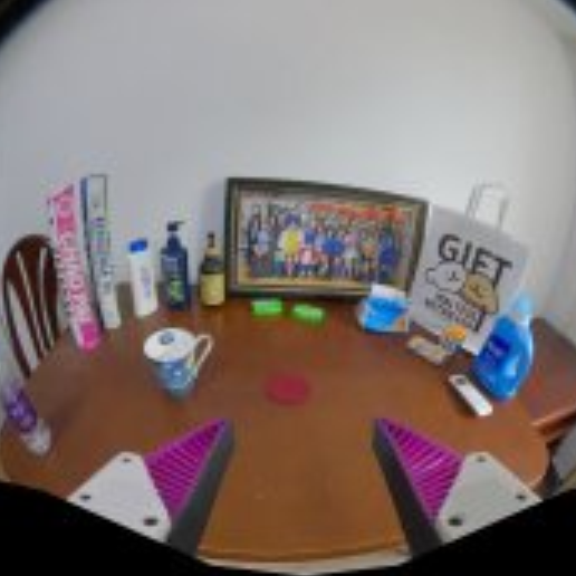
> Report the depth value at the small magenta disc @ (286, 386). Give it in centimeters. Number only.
55.0
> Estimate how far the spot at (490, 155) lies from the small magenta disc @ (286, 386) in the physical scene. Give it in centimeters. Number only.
103.7
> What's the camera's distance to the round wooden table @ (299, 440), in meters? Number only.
0.437
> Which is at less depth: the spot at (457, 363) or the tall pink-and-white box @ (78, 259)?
tall pink-and-white box @ (78, 259)
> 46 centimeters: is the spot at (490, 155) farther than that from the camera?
Yes.
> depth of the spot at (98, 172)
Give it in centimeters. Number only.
73.3
